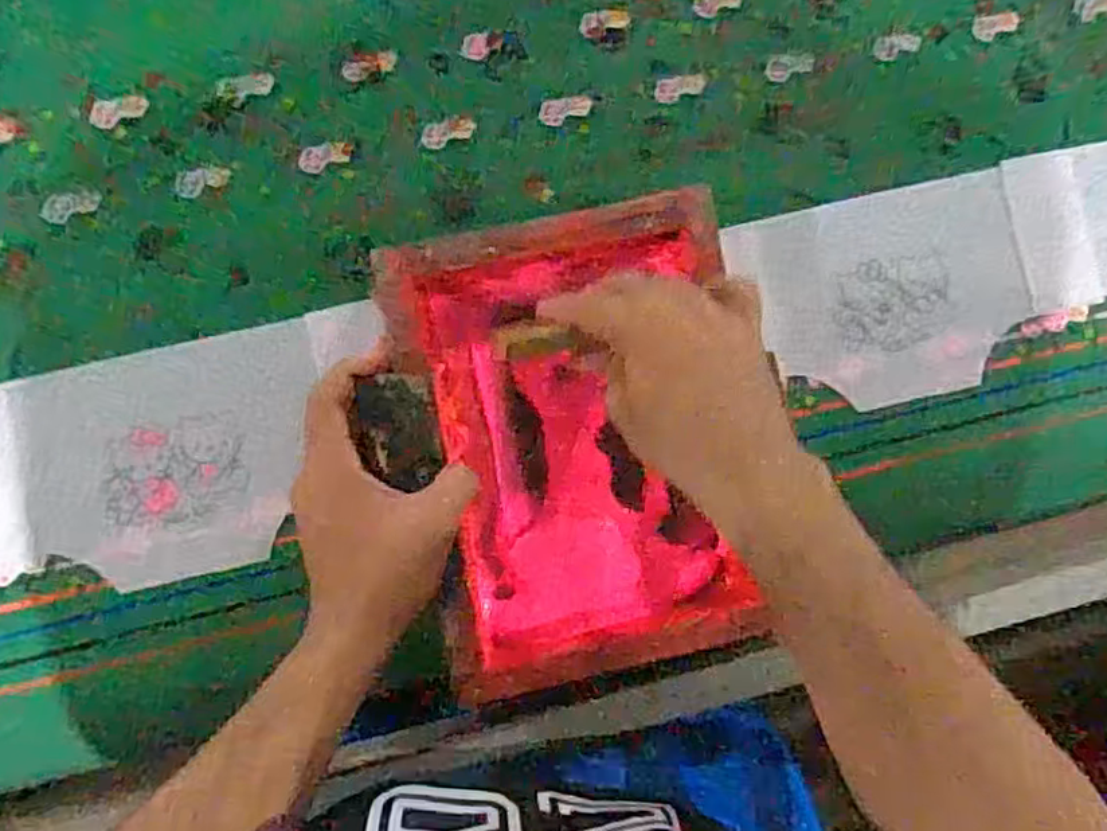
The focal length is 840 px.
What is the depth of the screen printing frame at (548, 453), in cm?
52.0
